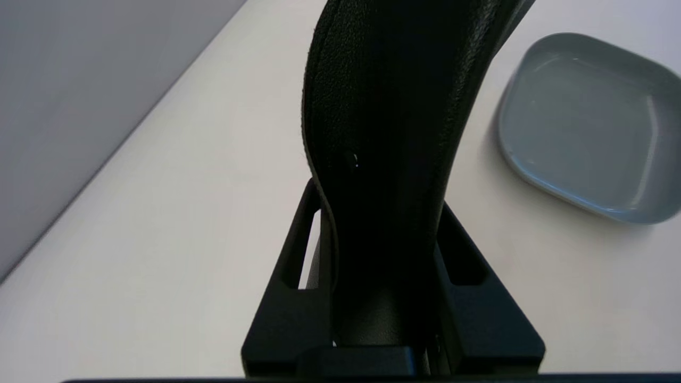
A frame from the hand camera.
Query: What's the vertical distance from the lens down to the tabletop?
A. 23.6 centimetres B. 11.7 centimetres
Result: A.
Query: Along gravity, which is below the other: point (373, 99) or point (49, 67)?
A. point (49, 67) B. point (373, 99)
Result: A.
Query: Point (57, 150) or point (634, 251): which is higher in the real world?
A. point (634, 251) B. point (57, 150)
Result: B.
